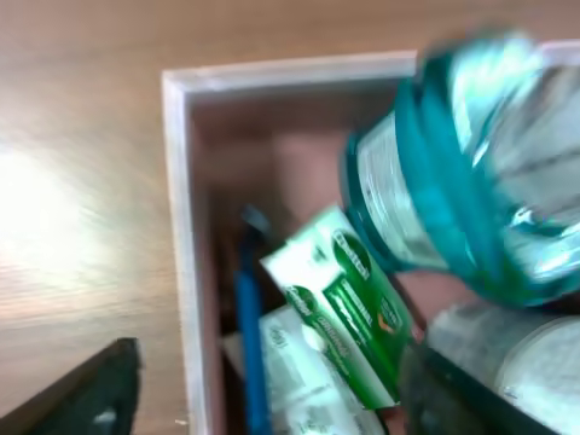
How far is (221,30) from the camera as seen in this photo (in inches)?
9.39

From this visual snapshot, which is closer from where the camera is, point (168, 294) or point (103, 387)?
point (103, 387)

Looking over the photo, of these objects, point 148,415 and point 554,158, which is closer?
point 554,158

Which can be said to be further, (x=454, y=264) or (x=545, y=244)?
(x=454, y=264)

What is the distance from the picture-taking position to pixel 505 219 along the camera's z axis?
0.101m

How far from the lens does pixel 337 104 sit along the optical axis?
17.9 centimetres

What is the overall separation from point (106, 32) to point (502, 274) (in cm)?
24.6

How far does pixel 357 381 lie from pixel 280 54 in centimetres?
18.9

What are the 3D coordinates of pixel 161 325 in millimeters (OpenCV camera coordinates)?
(-75, 63, 224)

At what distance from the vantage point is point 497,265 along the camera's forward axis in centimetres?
11.0

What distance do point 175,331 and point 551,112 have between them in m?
0.207

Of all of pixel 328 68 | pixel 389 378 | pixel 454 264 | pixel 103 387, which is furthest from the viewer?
pixel 389 378

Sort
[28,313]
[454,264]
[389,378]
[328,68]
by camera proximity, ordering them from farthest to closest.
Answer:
[28,313]
[389,378]
[328,68]
[454,264]

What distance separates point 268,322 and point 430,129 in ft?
0.418

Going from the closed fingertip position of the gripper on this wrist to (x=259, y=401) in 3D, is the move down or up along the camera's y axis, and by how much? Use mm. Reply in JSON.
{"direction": "down", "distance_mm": 53}

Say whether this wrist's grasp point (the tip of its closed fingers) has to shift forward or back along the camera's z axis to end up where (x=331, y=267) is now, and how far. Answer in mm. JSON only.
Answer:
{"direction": "forward", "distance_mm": 90}

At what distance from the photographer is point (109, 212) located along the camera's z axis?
0.226 meters

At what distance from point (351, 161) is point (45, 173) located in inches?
6.98

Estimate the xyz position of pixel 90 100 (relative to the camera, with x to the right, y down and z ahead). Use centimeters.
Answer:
(-12.0, -7.0, 22.9)

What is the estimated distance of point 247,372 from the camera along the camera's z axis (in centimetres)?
19.1

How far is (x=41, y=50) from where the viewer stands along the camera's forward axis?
0.229 m

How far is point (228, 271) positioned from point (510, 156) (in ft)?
0.552

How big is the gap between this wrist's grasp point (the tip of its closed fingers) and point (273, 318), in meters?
0.107

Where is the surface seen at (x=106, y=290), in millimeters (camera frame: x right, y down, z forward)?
(-107, 43, 223)

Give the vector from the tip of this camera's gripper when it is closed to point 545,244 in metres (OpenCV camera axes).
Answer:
(0.070, -0.027, 0.007)

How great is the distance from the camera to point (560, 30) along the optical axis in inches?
10.09

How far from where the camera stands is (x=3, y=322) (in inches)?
8.53
